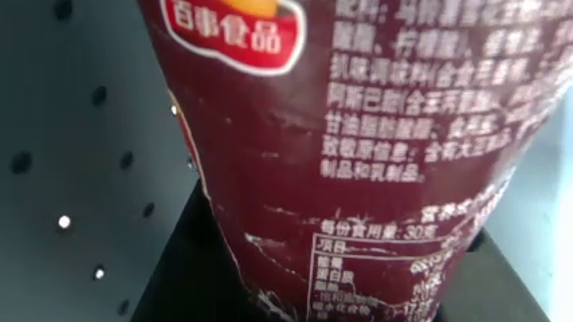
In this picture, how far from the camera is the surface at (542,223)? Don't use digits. ten inches
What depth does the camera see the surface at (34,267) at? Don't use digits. five inches
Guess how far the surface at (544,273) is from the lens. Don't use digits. nine inches
